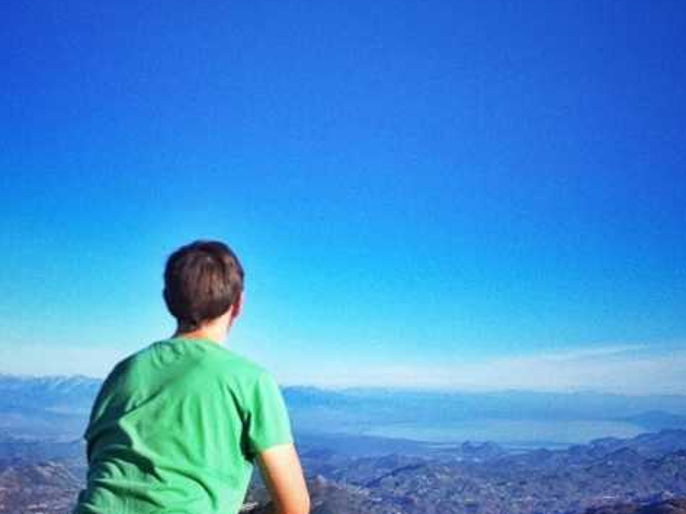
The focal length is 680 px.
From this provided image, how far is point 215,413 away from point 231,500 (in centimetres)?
47

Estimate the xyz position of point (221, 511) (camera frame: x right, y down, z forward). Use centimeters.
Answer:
(-55, 116, 296)

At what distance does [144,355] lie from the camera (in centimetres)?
299

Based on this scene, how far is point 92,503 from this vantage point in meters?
2.84

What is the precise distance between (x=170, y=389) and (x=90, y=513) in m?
0.64

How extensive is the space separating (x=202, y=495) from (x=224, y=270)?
3.32ft

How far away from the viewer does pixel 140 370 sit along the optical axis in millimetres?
2924

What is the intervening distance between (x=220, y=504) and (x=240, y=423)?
39cm

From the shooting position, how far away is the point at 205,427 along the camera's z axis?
282 cm

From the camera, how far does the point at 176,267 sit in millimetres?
3125

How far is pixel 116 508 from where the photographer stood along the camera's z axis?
9.16ft

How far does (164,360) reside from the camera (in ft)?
9.61

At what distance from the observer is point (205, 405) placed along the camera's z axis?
9.25 feet

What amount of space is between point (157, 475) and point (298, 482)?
671 millimetres

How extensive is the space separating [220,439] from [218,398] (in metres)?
0.19

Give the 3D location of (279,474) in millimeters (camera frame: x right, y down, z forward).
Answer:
(-290, 999, 3000)

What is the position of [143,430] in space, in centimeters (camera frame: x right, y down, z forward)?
(-86, 75, 282)

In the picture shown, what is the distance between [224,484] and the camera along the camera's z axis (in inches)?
115
